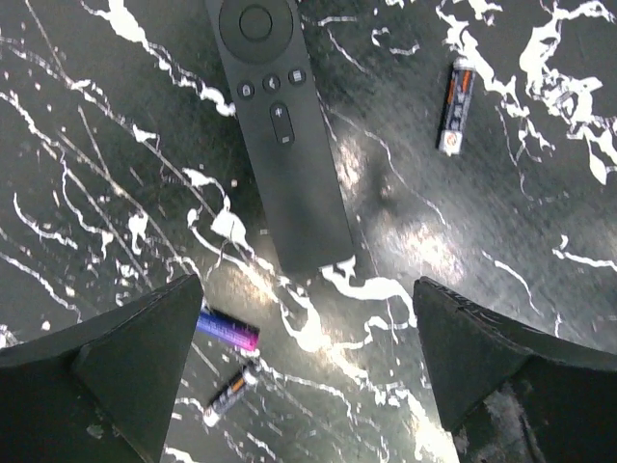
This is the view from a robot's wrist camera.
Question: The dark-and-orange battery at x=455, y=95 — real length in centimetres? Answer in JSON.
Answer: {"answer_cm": 4.3}

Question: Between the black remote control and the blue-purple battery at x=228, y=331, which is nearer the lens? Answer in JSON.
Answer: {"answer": "black remote control"}

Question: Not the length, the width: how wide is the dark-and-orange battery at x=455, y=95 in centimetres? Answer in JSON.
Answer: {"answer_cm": 1.1}

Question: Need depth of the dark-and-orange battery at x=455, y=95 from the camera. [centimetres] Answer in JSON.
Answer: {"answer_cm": 17.4}

